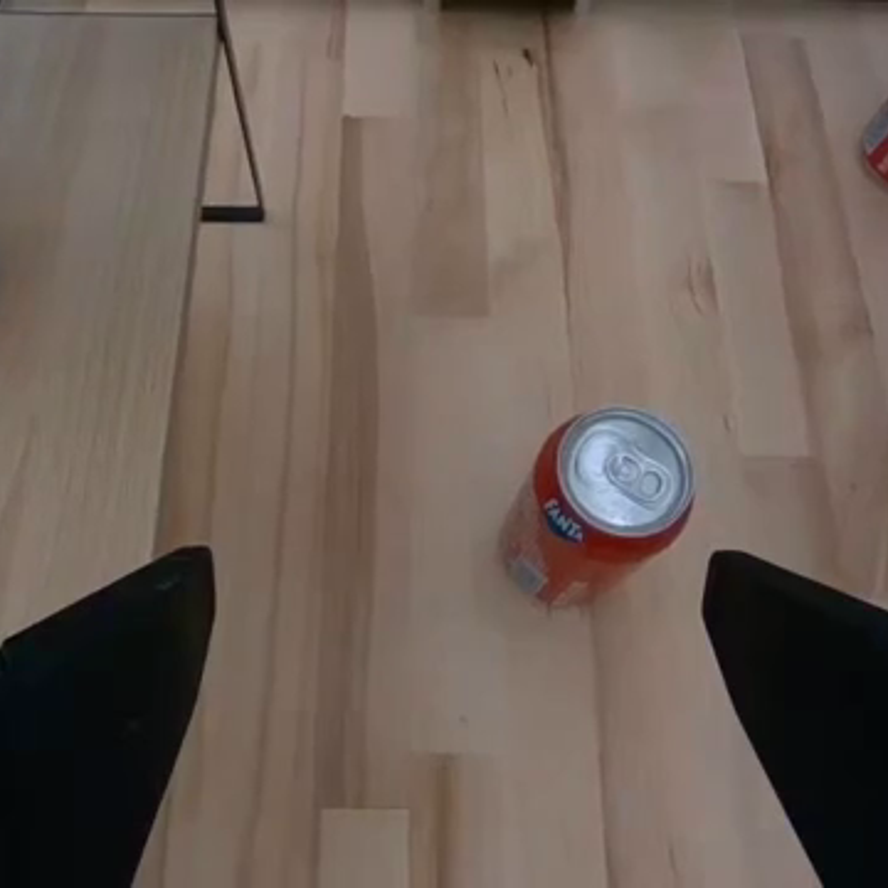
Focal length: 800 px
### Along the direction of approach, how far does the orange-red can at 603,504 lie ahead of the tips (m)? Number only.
0.189

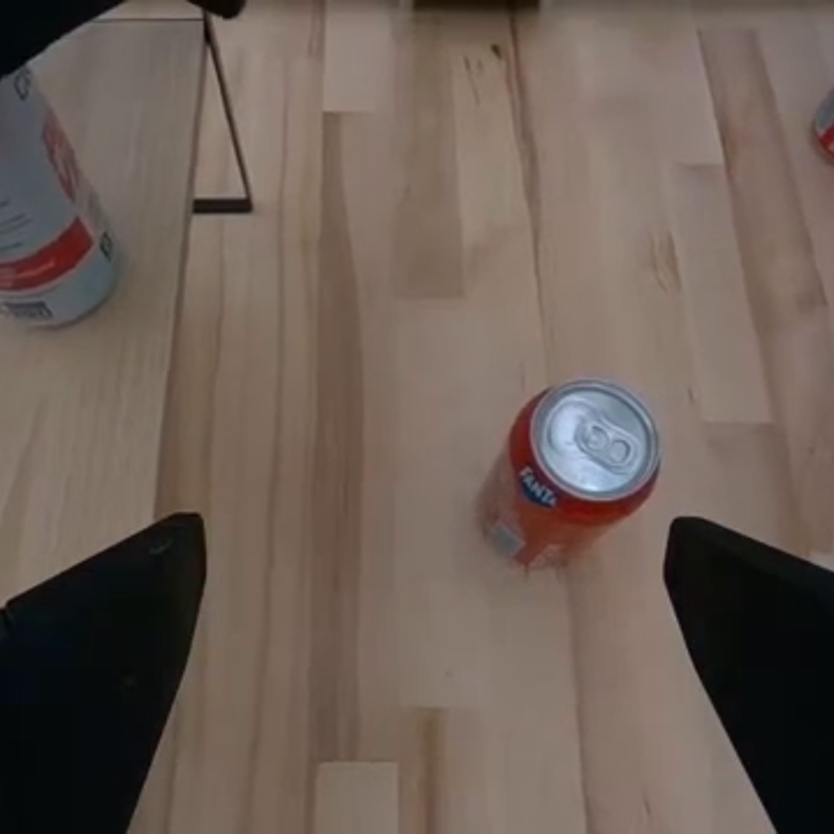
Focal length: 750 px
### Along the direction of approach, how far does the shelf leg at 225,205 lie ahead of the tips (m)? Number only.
0.424

